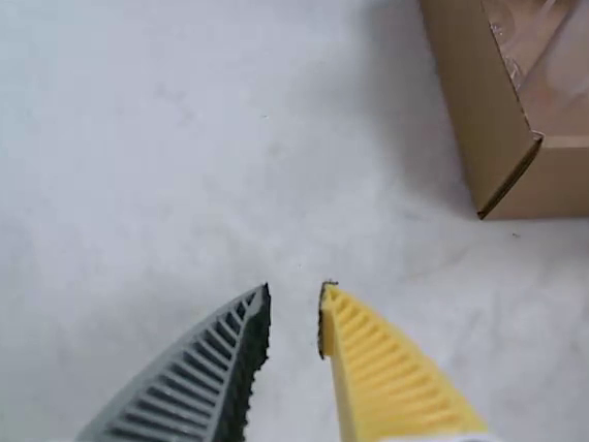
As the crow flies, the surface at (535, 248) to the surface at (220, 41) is 7.6 inches.
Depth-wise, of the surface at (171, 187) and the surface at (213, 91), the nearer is the surface at (171, 187).
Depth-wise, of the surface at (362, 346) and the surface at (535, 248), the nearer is the surface at (362, 346).
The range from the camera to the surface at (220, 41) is 10.3 inches.
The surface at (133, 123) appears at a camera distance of 8.9 inches.
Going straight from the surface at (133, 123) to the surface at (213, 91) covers 1.7 inches.
